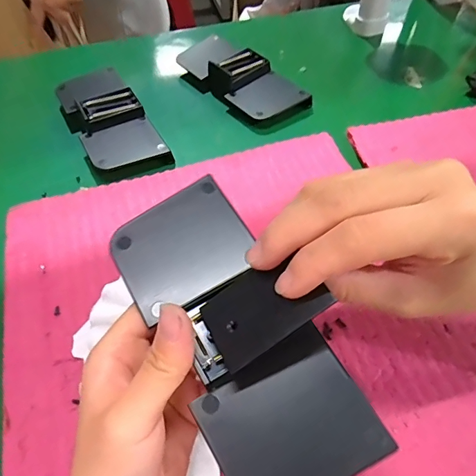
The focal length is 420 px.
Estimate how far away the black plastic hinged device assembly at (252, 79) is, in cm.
48.2
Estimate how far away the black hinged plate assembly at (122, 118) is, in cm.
44.4
